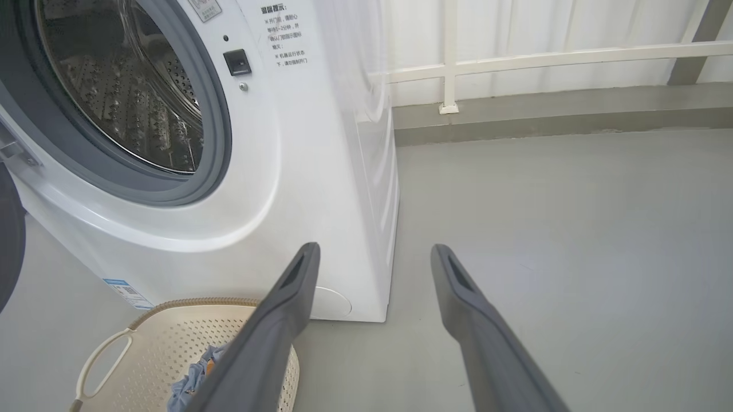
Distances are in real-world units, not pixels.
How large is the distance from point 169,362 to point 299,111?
509 mm

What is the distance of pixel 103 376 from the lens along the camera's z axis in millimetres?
389

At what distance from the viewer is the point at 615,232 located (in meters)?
0.580

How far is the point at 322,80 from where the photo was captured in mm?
246

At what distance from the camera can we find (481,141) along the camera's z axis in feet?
3.149

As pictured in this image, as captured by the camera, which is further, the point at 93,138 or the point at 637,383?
the point at 93,138

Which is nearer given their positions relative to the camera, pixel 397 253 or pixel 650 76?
pixel 397 253

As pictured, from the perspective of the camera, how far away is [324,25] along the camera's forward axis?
22.5 centimetres

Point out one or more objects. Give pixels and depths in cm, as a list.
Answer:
- white railing (515, 62): 86.7 cm

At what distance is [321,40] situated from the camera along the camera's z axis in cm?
22.7

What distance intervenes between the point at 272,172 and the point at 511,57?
0.889 meters

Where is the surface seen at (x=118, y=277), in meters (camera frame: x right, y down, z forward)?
(-0.484, 0.142, 0.522)

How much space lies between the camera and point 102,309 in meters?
0.643

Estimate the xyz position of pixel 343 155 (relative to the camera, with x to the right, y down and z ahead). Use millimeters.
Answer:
(-25, -51, 292)

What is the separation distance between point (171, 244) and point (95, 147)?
0.187 m

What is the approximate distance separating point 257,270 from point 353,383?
9.37 inches

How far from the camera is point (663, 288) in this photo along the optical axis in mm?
467

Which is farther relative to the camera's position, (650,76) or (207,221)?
(650,76)
